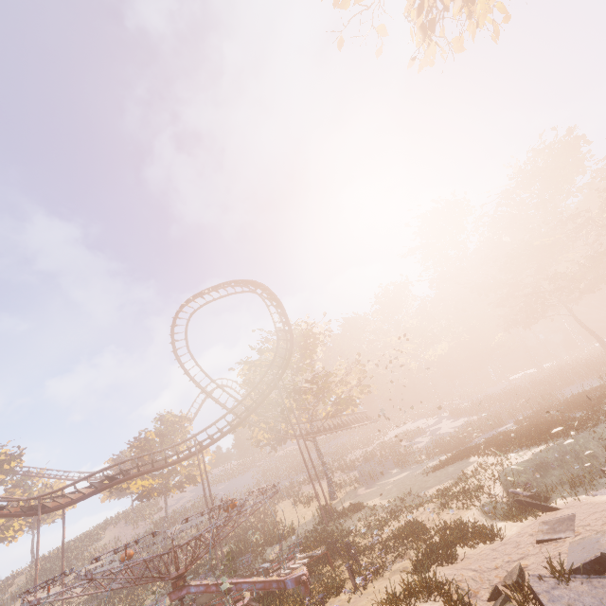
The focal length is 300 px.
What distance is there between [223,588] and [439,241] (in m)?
70.6

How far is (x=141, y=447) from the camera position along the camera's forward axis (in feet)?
132

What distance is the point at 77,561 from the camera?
44.4 metres

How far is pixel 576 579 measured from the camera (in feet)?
20.2

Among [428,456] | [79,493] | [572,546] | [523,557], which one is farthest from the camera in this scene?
[428,456]

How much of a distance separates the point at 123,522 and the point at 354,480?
164 feet

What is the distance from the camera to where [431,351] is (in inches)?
2628

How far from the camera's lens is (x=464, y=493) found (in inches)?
552

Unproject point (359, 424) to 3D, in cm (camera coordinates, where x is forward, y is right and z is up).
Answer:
(3981, 740, -1599)

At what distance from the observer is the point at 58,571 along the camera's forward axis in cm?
4306

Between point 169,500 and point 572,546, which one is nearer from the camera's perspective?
point 572,546

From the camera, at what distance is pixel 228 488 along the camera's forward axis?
5734cm

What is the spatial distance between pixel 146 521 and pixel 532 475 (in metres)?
63.1

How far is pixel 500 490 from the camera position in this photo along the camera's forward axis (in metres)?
13.0

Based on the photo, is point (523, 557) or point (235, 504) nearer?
point (523, 557)

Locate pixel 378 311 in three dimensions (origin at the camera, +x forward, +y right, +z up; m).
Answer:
(65.25, 16.21, -1.73)

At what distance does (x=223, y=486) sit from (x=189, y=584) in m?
55.7

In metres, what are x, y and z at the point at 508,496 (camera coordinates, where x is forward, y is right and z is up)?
(12.66, 8.61, -8.09)

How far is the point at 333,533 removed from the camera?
17953 millimetres

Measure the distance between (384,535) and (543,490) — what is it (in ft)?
24.5

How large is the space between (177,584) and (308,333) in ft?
85.1

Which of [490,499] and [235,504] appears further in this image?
[490,499]

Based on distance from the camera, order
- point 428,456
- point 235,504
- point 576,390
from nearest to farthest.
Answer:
point 235,504 < point 428,456 < point 576,390
